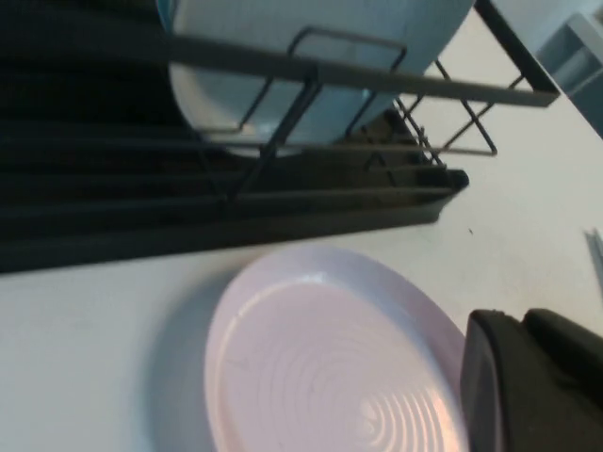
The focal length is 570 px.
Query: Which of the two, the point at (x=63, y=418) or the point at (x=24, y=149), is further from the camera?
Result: The point at (x=24, y=149), by depth.
